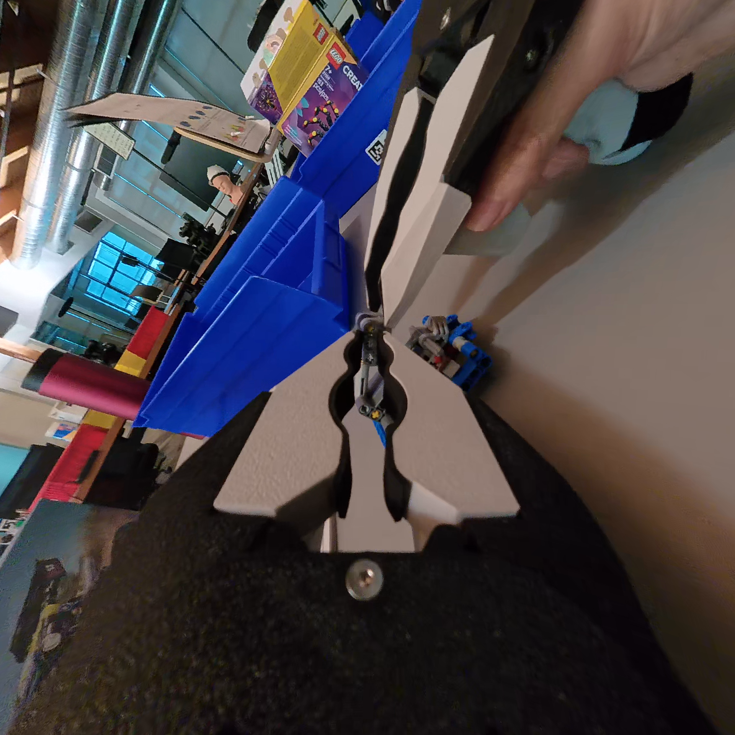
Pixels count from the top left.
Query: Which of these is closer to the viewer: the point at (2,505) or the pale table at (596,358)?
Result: It's the pale table at (596,358).
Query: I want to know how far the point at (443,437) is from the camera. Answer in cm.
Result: 8.1 cm from the camera.
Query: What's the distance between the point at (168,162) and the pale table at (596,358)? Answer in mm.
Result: About 6365 mm apart.
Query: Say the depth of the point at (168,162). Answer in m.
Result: Roughly 4.707 m.
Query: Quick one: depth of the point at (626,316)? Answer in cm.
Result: It's about 13.2 cm away.
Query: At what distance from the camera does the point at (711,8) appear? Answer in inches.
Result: I'd estimate 3.6 in.
